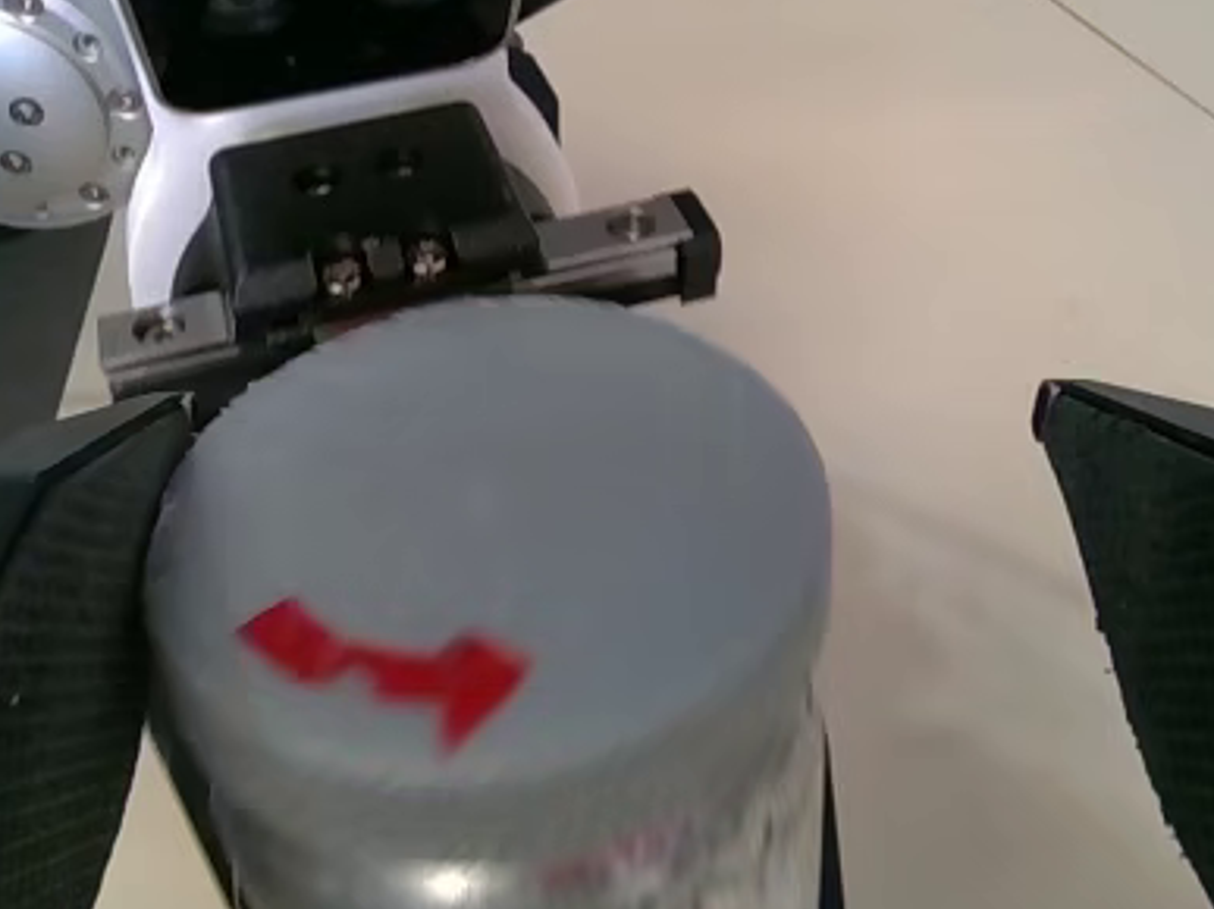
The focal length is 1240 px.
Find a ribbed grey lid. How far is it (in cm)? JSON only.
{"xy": [559, 490], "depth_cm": 8.4}
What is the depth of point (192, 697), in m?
0.079
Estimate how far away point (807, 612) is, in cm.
7.8
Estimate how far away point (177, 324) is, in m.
0.142
